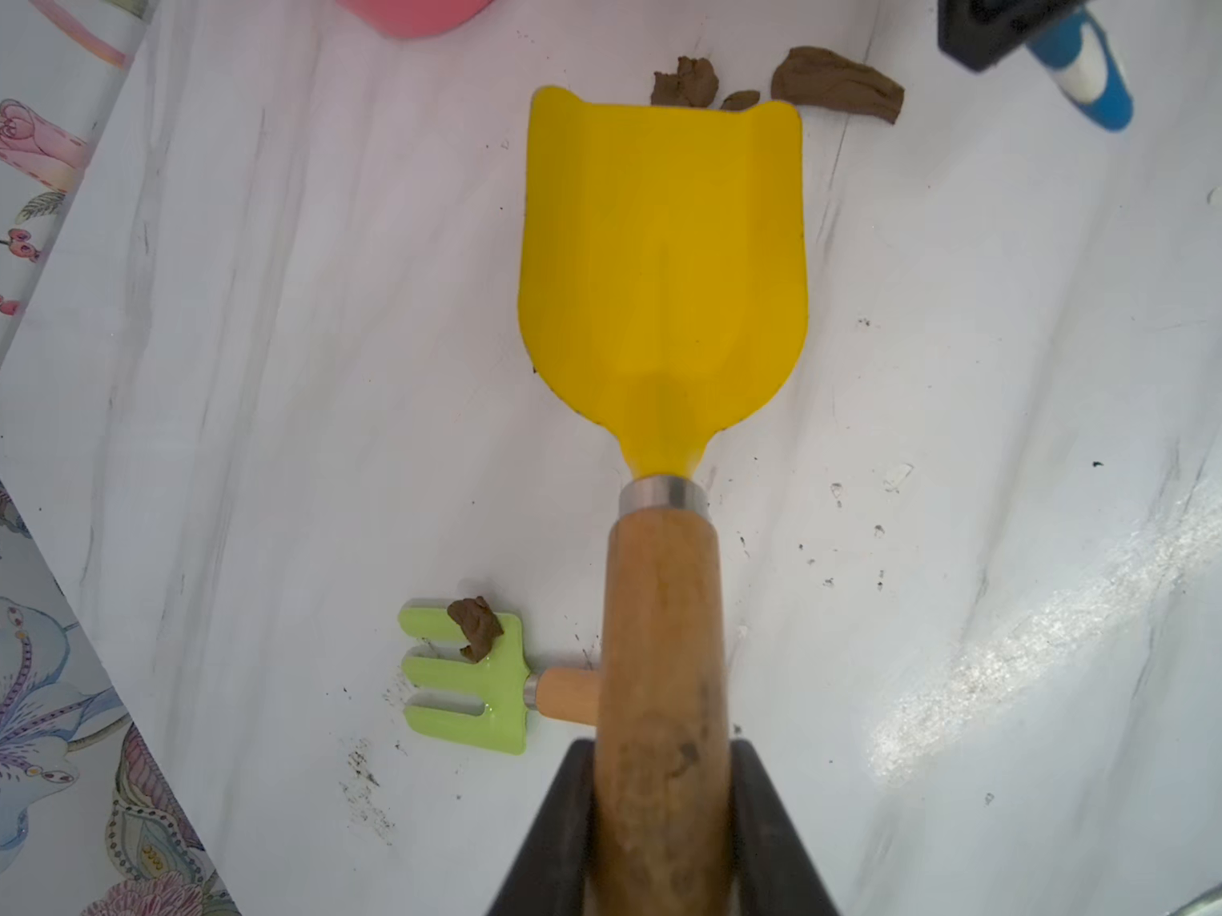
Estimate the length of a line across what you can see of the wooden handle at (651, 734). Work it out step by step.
Physical span: about 1.9 cm
Opposite edges: (597, 734), (727, 734)
Apparent span = 727 - 597 = 130 px
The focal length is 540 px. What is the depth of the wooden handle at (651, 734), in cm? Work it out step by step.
Depth = focal length * physical span / apparent span = 540 * 1.9 / 130 = 7.9 cm
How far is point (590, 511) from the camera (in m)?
0.272
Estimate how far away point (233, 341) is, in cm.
34.9
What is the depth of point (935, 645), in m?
0.224
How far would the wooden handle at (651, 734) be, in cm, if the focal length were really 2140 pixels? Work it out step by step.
Depth = focal length * physical span / apparent span = 2140 * 1.9 / 130 = 31.3 cm
